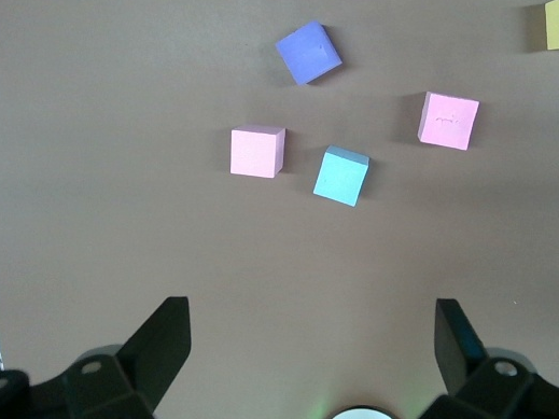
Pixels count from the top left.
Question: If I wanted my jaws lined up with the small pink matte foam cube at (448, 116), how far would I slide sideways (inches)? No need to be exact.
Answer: For the small pink matte foam cube at (448, 116): 6 in right.

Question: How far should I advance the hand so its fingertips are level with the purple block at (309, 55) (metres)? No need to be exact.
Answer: Still 0.38 m.

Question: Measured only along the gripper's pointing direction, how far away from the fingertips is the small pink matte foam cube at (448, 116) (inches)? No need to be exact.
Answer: About 15 in, forward only.

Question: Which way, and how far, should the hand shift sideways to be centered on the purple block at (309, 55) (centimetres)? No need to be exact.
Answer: It comes to 3 cm left.

